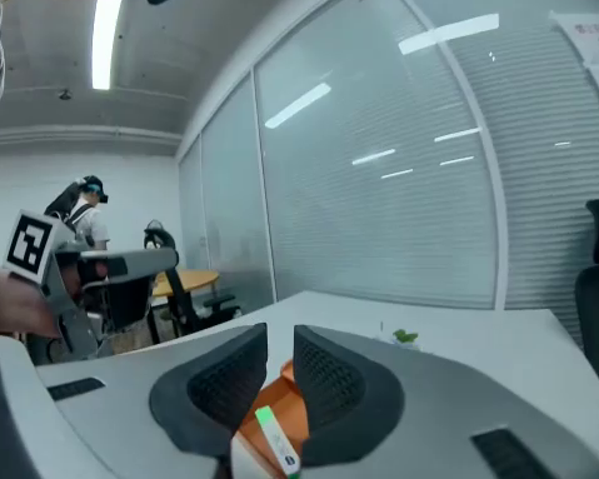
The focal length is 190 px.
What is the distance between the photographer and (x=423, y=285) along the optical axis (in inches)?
26.55

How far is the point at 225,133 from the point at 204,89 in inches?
45.87

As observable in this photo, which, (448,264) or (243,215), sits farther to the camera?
(243,215)

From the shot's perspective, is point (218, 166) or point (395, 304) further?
point (218, 166)

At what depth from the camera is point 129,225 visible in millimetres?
2386

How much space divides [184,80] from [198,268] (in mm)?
3166

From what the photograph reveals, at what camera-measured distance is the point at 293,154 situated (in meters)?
1.039

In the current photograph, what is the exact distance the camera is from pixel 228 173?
1574 mm

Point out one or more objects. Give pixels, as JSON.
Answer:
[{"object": "package", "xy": [276, 439]}]

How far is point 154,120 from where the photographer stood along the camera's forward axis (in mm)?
2562

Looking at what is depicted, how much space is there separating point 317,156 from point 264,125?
1.823 feet

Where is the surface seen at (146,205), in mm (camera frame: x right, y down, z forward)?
(-2574, -555, 2563)

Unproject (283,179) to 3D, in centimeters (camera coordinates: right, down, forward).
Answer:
(-9.5, -36.8, 111.8)

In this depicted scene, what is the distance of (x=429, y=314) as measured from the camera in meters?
0.574

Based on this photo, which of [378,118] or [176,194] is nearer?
[378,118]

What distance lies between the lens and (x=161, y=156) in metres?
2.736

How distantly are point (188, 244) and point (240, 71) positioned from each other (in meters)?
2.480

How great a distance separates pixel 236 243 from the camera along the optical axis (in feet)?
5.166
